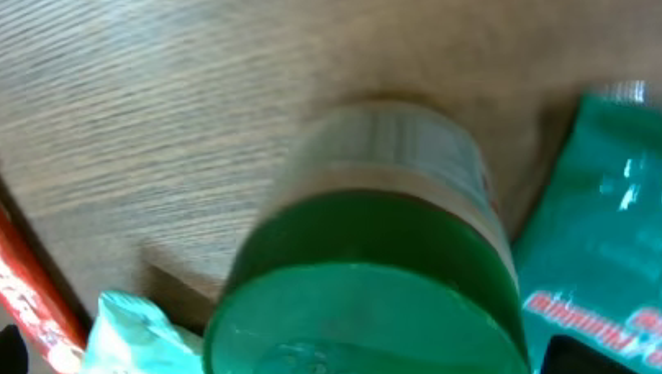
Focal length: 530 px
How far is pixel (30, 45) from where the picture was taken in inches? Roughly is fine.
Approximately 7 inches.
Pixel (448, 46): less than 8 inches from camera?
Yes
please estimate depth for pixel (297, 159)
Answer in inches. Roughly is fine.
Roughly 6 inches.
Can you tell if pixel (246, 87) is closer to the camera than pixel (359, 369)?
No
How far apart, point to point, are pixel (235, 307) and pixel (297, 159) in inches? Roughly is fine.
Somewhere around 2 inches.
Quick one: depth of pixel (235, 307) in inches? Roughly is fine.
Looks like 4 inches.
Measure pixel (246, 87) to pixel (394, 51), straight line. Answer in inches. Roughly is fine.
Roughly 2 inches in a straight line.
